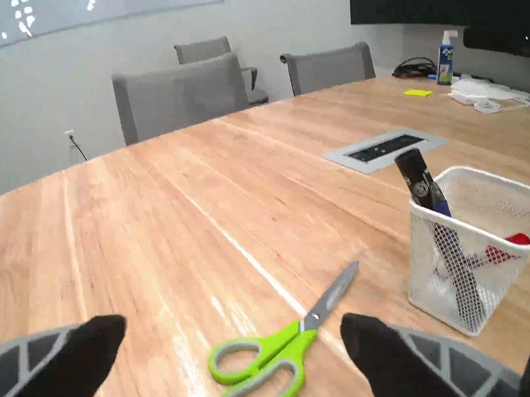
(1) need width of the holder
Options: 2.3 in | 8.0 in | 5.3 in | 3.5 in
Solution: 3.5 in
